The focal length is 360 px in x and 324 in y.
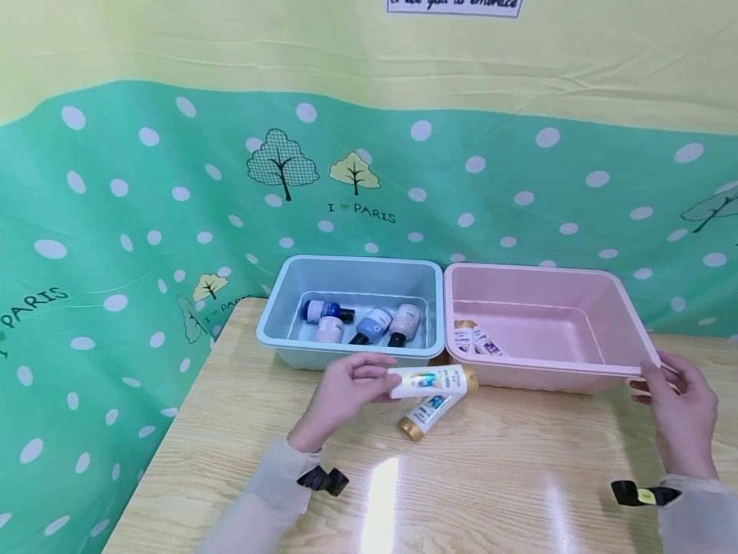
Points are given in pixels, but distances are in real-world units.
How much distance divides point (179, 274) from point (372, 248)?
351mm

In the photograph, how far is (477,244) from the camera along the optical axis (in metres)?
0.610

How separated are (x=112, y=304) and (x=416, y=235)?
0.450 metres

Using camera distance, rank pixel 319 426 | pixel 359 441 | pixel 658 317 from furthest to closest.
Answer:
pixel 658 317, pixel 359 441, pixel 319 426

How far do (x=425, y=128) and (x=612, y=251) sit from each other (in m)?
0.386

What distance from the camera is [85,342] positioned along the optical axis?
0.475 meters

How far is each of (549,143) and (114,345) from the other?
65.1 cm

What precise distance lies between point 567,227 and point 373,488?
0.519 meters

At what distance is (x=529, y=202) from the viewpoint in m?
0.526

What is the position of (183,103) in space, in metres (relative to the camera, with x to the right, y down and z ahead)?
(-0.238, -0.246, 0.458)

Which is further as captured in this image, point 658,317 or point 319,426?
point 658,317

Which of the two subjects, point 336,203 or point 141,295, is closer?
point 141,295

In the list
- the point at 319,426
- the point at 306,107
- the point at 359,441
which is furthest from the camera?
the point at 359,441

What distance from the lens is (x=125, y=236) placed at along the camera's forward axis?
0.473 metres

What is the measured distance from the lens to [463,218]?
0.563 m

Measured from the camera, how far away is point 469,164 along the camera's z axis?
0.493 m

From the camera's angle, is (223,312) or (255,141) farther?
(223,312)

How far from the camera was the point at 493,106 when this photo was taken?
0.428m

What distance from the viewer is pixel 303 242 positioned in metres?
0.659

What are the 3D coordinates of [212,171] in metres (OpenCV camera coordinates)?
(-0.235, -0.175, 0.539)

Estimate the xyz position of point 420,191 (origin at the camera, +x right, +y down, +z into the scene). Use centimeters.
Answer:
(7.5, -13.6, 51.7)

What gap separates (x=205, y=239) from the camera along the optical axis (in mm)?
656

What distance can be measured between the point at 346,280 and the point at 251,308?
228 millimetres
